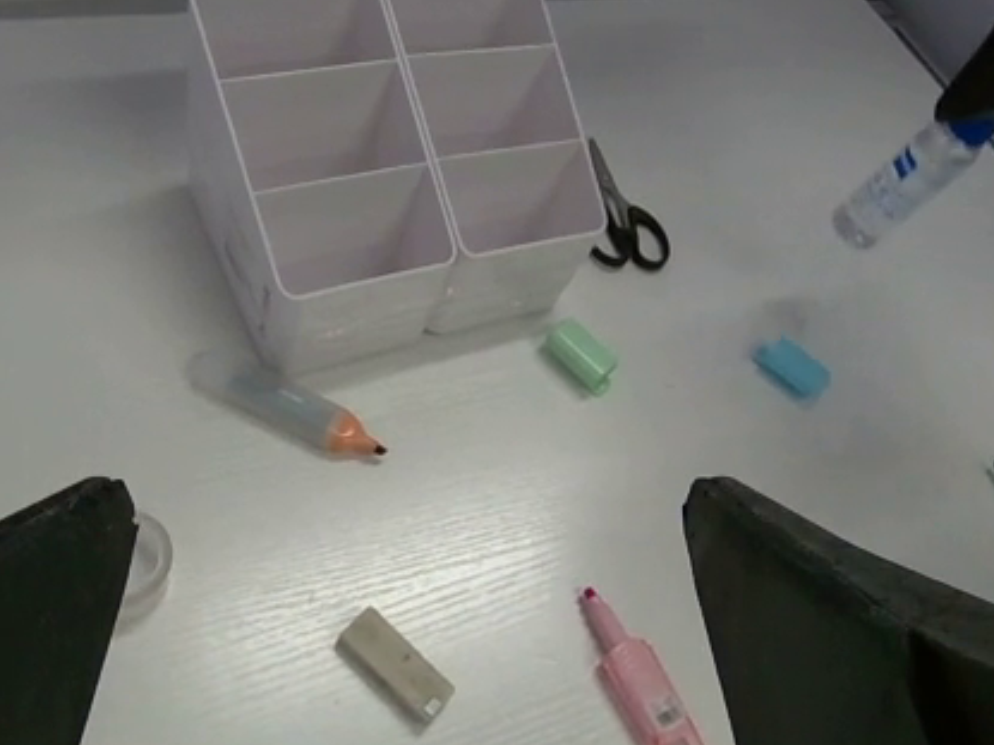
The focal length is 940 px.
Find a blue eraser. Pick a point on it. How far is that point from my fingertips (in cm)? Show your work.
Where the fingertips would meet: at (406, 494), depth ≈ 14.9 cm
Blue eraser: at (784, 360), depth ≈ 56.5 cm
Forward = object depth - fingertip depth = 56.5 - 14.9 = 41.6 cm
Right of the fingertips ≈ 21.2 cm
Down from the fingertips ≈ -3.5 cm
Straight-line distance = √(forward² + right² + down²) = √(41.6² + 21.2² + (-3.5)²) = 46.8 cm
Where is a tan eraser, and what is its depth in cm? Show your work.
Pixel: (370, 640)
Edge pixels: (350, 624), (440, 713)
Span in pixels = √((440 - 350)² + (713 - 624)²) = 127 px
Real span ≈ 5.5 cm
Depth = focal length × real span / span in pixels = 940 × 5.5 / 127 = 40.7 cm
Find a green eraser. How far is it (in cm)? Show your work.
Pixel: (571, 343)
Edge pixels: (551, 329), (610, 379)
Span in pixels = √((610 - 551)² + (379 - 329)²) = 77 px
Real span ≈ 4.3 cm
Depth = focal length × real span / span in pixels = 940 × 4.3 / 77 = 52.5 cm
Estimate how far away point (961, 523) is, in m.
0.549
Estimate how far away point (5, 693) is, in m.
0.109
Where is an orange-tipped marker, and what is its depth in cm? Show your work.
Pixel: (247, 384)
Edge pixels: (194, 357), (379, 454)
Span in pixels = √((379 - 194)² + (454 - 357)²) = 209 px
Real span ≈ 10.6 cm
Depth = focal length × real span / span in pixels = 940 × 10.6 / 209 = 47.7 cm
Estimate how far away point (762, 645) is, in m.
0.117
